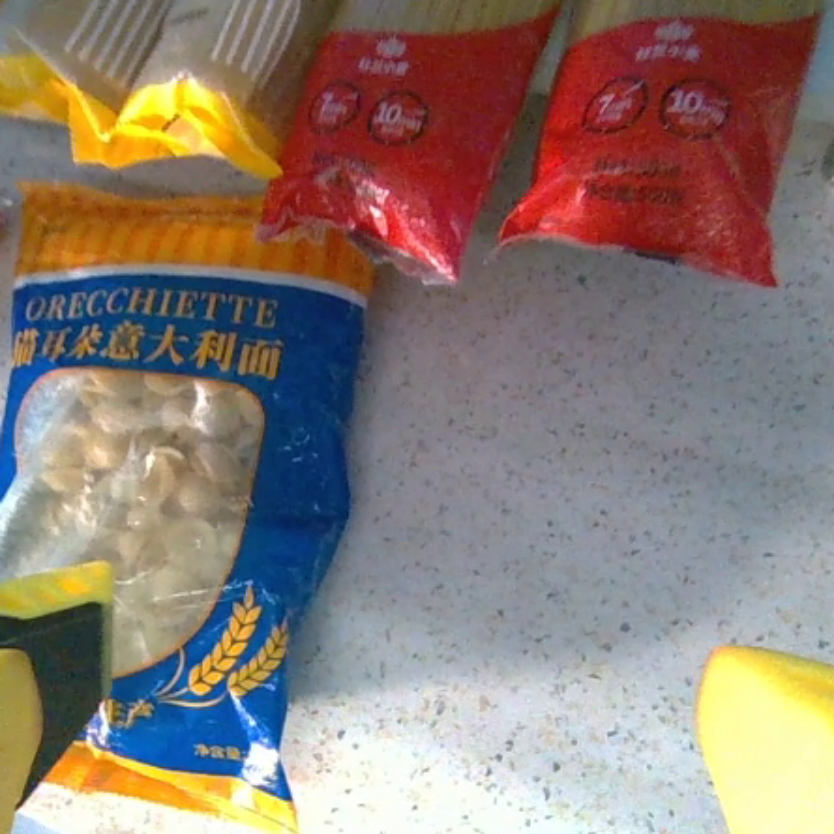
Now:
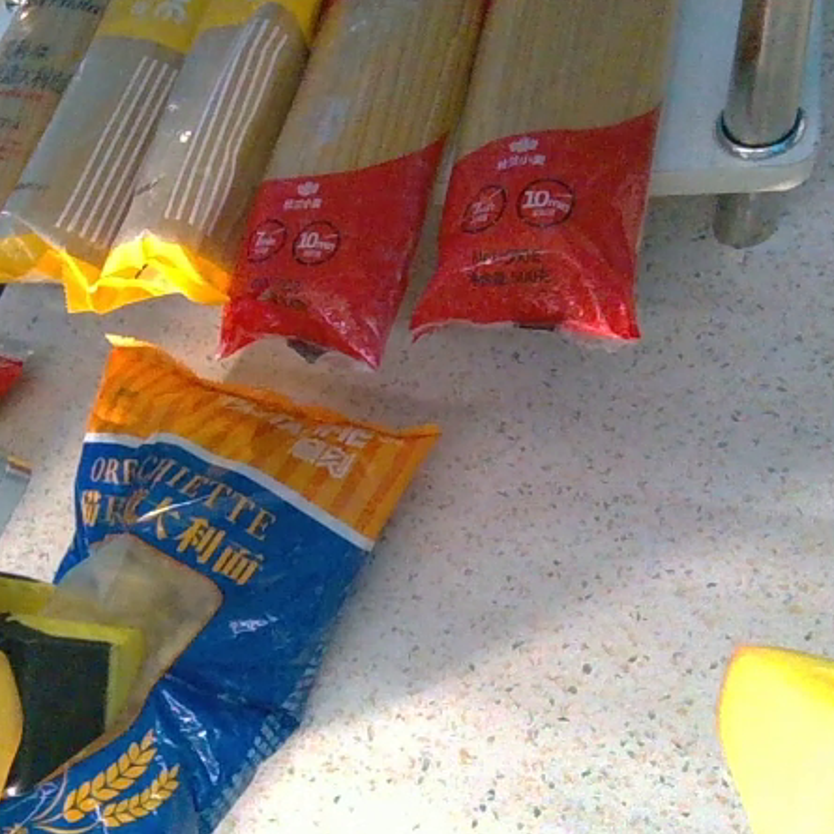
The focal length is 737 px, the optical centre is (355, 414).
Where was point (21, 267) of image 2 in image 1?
[15, 96]
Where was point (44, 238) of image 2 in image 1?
[48, 64]
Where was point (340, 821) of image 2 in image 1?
[343, 757]
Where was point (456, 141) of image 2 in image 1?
[571, 16]
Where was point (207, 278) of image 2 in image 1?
[257, 143]
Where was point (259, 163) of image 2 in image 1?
[327, 6]
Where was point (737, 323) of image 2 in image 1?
[832, 276]
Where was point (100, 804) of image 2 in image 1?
moved
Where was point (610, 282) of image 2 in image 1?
[753, 215]
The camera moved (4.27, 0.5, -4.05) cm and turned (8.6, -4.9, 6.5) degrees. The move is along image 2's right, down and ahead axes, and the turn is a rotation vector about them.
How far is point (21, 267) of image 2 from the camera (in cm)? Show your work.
In image 1: (15, 96)
Lens distortion: small
With the camera's turn undone = (15, 96) rotated by (-8.6, 4.9, -6.5) degrees = (78, 262)
Parallax in x = 78 - 21 = 57 px
Pixels from centre = 78 - 355 = -277 px
Depth = (focal length * move right - pixels from centre * move ahead) / parallax = (737 * 4.27 - (-277) * (-4.05)) / 57 = (3146.99 - 1121.85) / 57 = 2025.14 / 57 = 35.5 cm
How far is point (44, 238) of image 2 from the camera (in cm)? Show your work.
In image 1: (48, 64)
Lens distortion: small
With the camera's turn undone = (48, 64) rotated by (-8.6, 4.9, -6.5) degrees = (105, 230)
Parallax in x = 105 - 44 = 61 px
Pixels from centre = 105 - 355 = -250 px
Depth = (focal length * move right - pixels from centre * move ahead) / parallax = (737 * 4.27 - (-250) * (-4.05)) / 61 = (3146.99 - 1012.5) / 61 = 2134.49 / 61 = 35.0 cm
